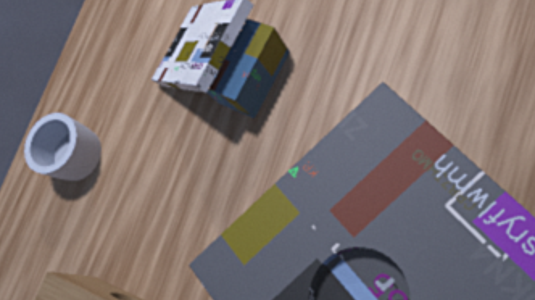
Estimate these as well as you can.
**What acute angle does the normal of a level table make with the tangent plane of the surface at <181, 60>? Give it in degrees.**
59 degrees.

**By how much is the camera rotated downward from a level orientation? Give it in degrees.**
61 degrees.

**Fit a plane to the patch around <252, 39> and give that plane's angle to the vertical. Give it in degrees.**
90 degrees.

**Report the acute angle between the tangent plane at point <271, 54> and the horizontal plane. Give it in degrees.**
89 degrees.

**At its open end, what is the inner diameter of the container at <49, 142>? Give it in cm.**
3.5cm.

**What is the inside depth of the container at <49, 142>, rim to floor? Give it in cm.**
2.2cm.

